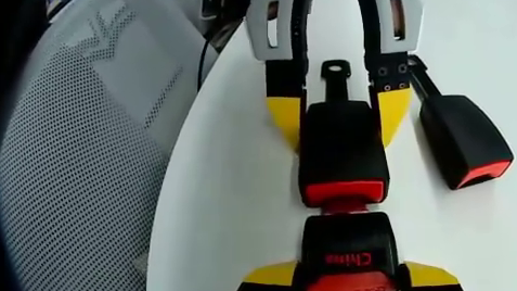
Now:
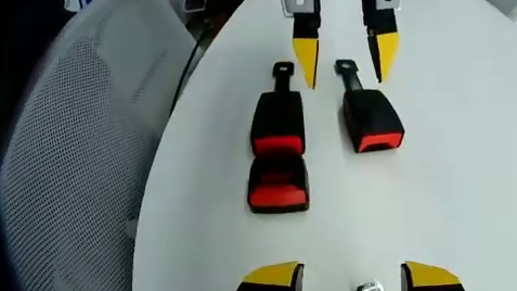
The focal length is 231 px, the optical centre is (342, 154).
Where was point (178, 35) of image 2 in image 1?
[185, 35]
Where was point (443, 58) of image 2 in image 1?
[506, 53]
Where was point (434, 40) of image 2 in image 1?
[489, 33]
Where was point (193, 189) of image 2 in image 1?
[215, 253]
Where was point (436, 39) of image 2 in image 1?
[491, 32]
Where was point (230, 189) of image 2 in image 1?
[270, 255]
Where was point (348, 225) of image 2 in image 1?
out of view
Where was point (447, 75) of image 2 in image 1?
[516, 74]
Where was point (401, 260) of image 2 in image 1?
out of view
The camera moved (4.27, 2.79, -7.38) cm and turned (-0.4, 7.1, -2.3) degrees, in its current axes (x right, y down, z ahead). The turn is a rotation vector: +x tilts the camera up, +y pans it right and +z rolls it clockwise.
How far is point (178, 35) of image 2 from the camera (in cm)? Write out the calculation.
In image 1: (185, 35)
Lens distortion: too large to triangulate
Depth by eye ≈ 25.6 cm
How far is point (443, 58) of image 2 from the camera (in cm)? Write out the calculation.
In image 1: (506, 53)
Lens distortion: too large to triangulate
Depth by eye ≈ 38.4 cm
